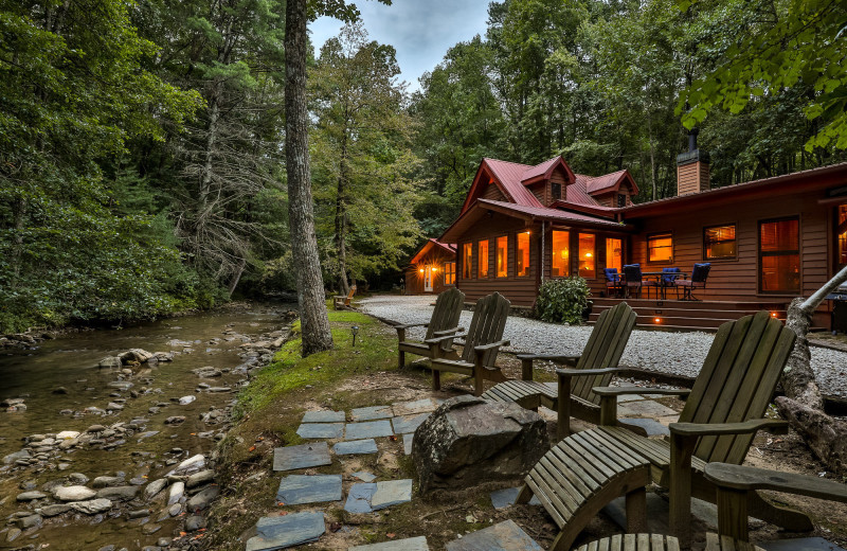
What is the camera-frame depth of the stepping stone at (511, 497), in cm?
206.8
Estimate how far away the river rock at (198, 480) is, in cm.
280.3
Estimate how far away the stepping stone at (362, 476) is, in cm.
235.2
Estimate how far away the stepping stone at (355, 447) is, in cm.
273.8
